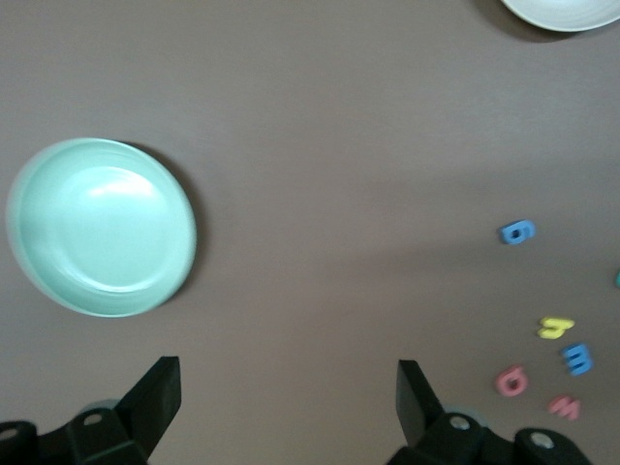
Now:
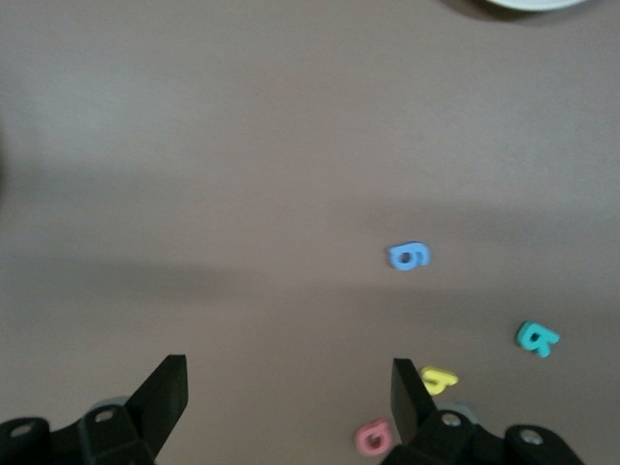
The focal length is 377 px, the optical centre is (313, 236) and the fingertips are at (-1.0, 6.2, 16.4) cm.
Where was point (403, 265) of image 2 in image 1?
[514, 239]
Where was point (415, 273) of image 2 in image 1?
[524, 244]
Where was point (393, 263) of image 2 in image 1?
[506, 240]
